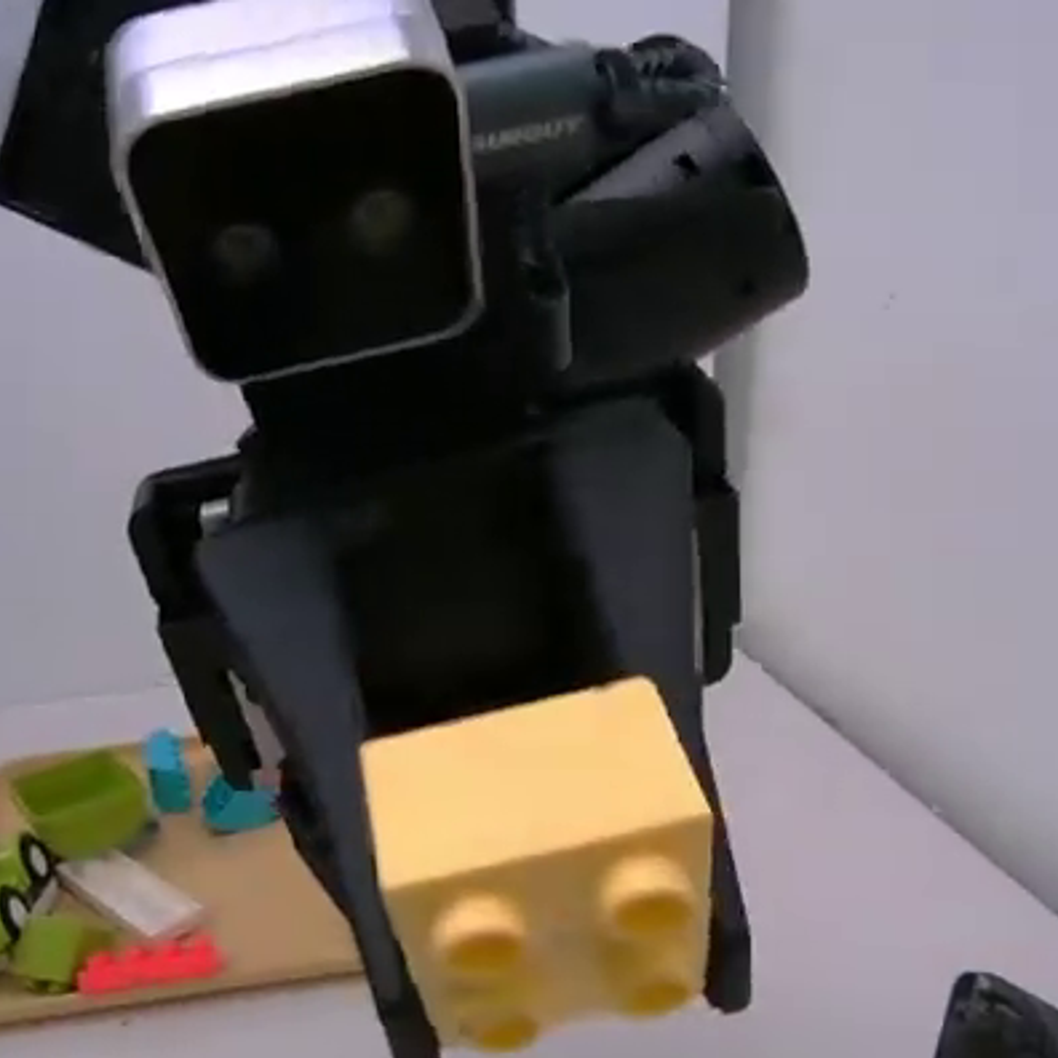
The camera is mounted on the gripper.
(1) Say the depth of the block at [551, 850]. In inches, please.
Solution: About 4.0 inches from the camera.
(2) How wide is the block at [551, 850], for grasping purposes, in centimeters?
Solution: 3.2 centimeters or so.
